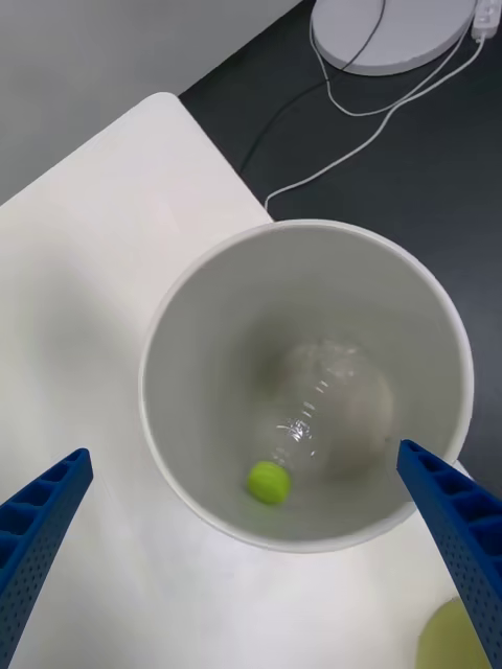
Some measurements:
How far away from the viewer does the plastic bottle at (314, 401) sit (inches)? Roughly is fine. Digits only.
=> 18
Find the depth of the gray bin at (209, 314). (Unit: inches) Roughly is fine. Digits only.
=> 13
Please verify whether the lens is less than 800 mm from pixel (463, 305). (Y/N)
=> N
